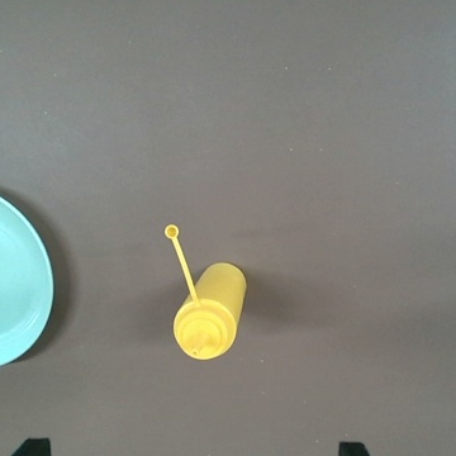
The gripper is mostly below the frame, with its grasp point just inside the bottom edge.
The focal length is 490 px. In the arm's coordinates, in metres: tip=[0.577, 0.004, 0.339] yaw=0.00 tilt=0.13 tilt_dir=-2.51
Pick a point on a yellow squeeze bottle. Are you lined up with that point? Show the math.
Yellow squeeze bottle: pixel (207, 322)
Where the gripper would land: (251, 269)
Gap right in the image ~ -0.025 m
Gap up in the image ~ -0.013 m
Image right, in the arm's axes = (cos(yaw), sin(yaw)) = (cos(0.00), sin(0.00)) = (1.000, 0.000)
Image up, in the arm's axes = (-sin(yaw), cos(yaw)) = (0.000, 1.000)
Move = gap right * image right + gap up * image up = -0.025 * (1.000, 0.000) + (-0.013) * (0.000, 1.000) = (-0.025, -0.013) m
Target = tip + move = (0.577, 0.004) + (-0.025, -0.013) = (0.552, -0.009) m
Distance to move = sqrt((-0.025)**2 + (-0.013)**2) = 0.028 m
Lined up (within 0.02 m)? 0.028 >= 0.02, so no
